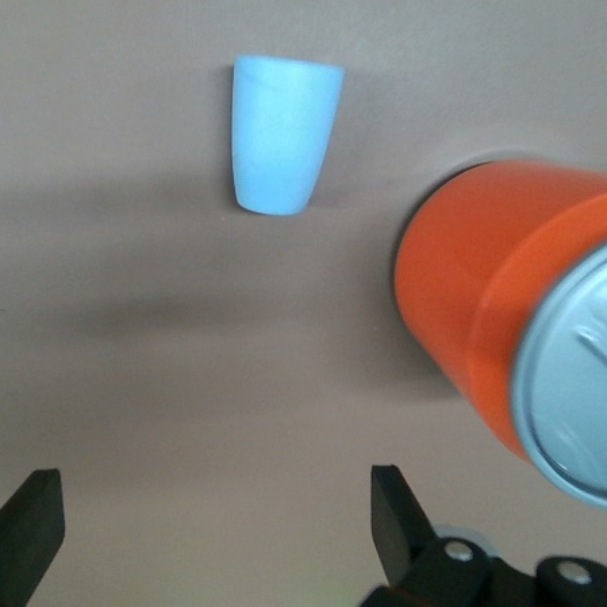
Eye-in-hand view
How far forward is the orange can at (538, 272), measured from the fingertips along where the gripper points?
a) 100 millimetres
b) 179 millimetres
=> a) 100 millimetres
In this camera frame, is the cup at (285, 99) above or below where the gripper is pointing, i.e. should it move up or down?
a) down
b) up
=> b) up
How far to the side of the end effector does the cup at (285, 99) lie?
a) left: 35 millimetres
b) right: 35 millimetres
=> b) right: 35 millimetres
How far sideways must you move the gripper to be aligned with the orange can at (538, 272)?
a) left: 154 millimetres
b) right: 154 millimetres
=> b) right: 154 millimetres
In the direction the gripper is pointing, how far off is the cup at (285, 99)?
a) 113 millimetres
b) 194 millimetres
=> b) 194 millimetres
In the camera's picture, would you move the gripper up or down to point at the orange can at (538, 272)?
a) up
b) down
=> a) up
